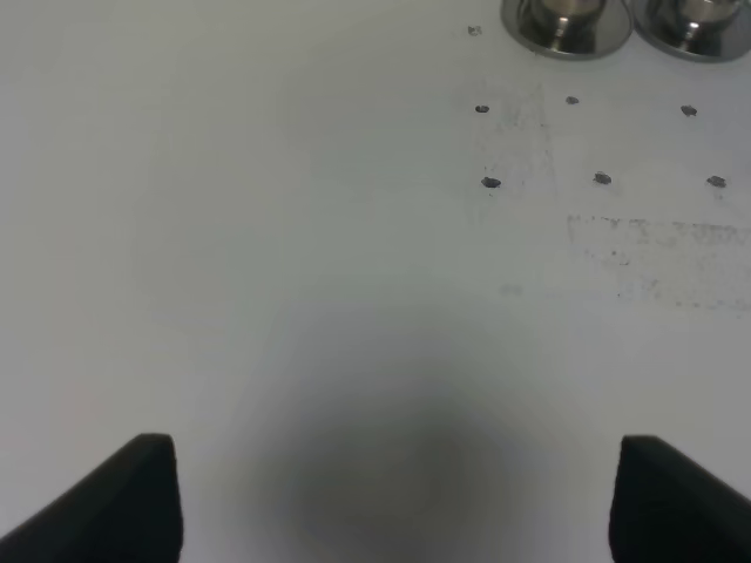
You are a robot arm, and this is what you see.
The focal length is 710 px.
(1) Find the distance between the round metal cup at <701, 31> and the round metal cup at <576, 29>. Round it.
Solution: 9 cm
